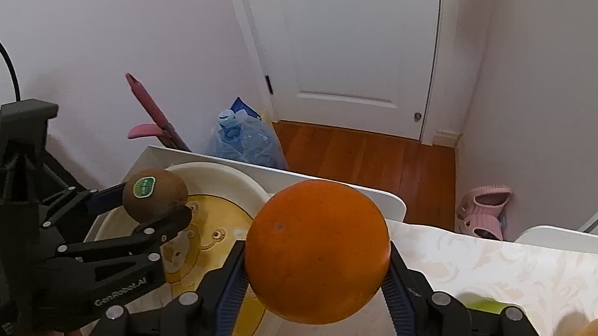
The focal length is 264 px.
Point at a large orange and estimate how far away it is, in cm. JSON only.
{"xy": [316, 252], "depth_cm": 8.2}
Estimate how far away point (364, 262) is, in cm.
8.4
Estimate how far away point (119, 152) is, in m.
0.602
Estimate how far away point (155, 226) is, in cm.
15.1
